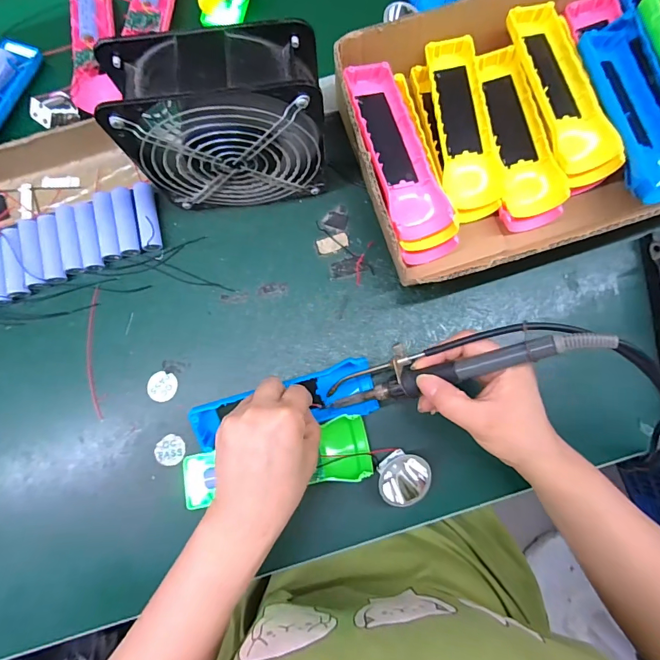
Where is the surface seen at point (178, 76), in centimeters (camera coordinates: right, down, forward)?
(-9.7, -16.2, 25.4)

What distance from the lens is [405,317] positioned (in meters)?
0.377

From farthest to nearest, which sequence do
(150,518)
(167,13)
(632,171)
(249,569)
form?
1. (167,13)
2. (150,518)
3. (632,171)
4. (249,569)

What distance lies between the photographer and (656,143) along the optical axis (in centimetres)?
33.2

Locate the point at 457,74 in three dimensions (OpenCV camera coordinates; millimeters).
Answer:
(118, -239, 367)

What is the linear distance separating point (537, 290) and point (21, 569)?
0.520 metres

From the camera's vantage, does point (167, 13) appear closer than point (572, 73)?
No

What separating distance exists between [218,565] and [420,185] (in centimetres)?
31.3

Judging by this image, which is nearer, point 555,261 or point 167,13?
point 555,261

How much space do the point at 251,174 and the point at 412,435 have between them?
266 mm

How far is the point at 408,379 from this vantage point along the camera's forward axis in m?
0.298

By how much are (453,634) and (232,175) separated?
345mm

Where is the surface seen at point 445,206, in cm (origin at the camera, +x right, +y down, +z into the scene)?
(9.4, -10.0, 32.3)

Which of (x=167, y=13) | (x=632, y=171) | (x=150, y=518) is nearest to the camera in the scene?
(x=632, y=171)

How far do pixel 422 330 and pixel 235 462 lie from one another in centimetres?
19.9

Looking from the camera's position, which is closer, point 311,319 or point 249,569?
point 249,569

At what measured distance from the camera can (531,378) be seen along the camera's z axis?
27.5 centimetres

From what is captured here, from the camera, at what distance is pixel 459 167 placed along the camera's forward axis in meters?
0.346

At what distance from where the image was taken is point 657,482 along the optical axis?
0.886 metres

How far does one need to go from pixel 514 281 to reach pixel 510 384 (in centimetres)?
14.1

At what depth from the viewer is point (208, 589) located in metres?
0.257

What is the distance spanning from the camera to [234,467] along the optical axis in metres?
0.273

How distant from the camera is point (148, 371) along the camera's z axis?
38.1cm
